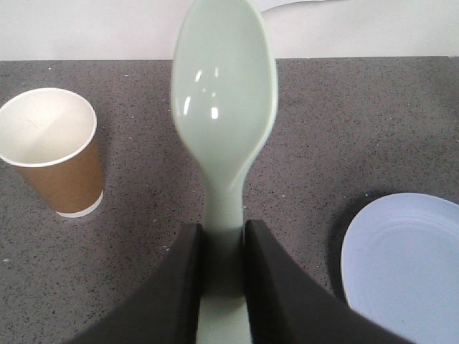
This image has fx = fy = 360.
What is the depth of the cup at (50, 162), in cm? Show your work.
True span ≈ 12.9 cm
Edge pixels: (42, 88), (56, 211)
Apparent span = √((56 − 42)² + (211 − 88)²) = 124 px
Depth = focal length × true span / apparent span = 360 × 12.9 / 124 = 37.5 cm
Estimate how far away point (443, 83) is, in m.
0.613
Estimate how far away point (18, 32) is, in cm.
50.8
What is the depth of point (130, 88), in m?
0.529
